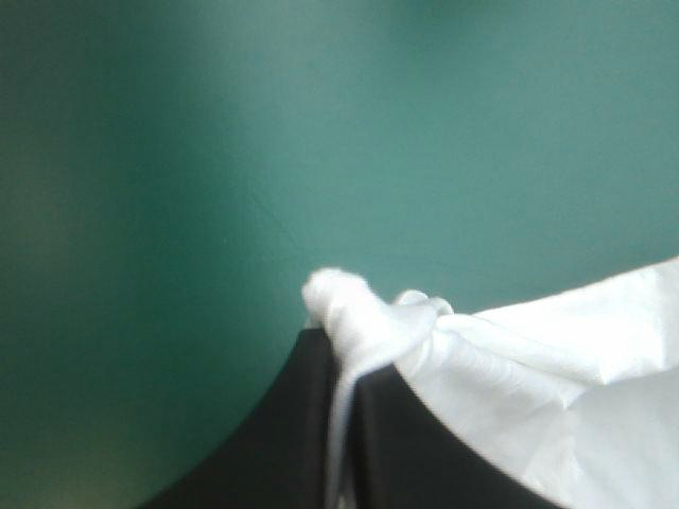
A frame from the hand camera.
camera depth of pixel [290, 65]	41.7 cm
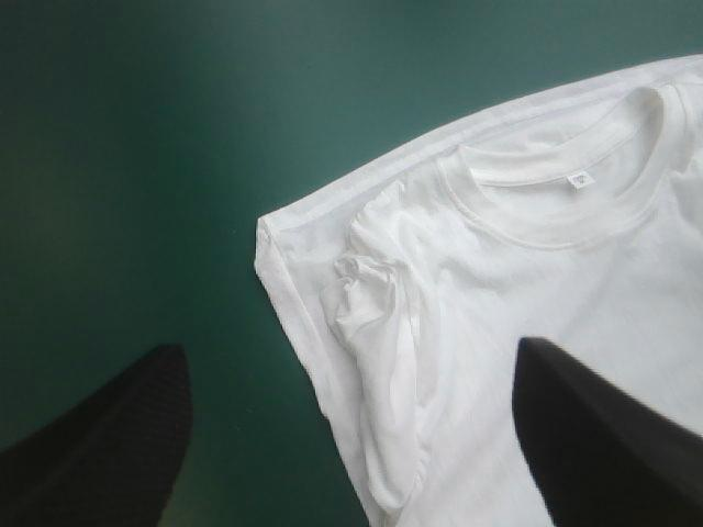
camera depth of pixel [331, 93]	44.3 cm
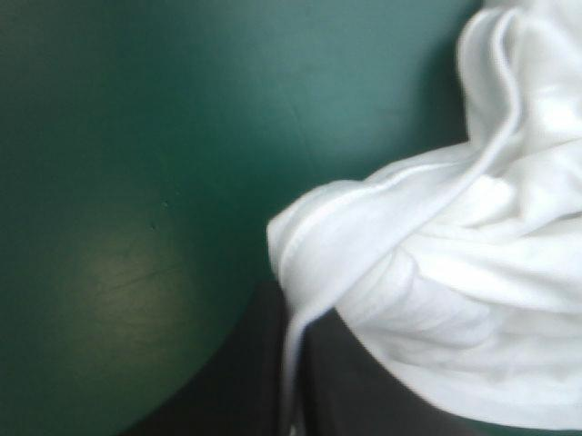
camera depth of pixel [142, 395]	22.8 cm
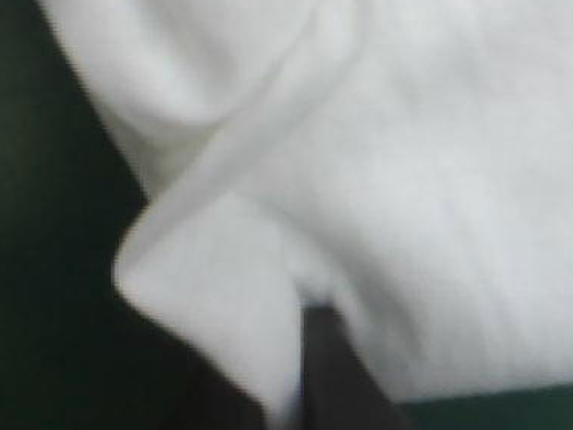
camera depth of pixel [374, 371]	11.8 cm
